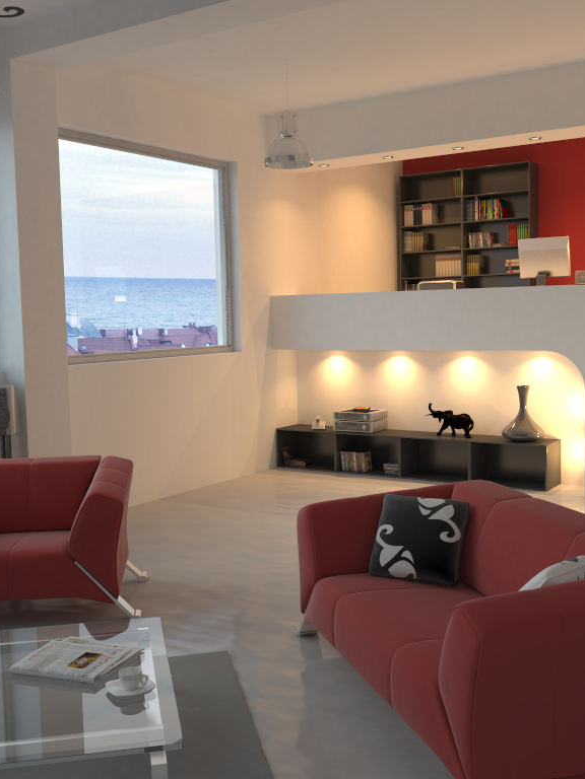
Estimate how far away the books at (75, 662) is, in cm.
329.1
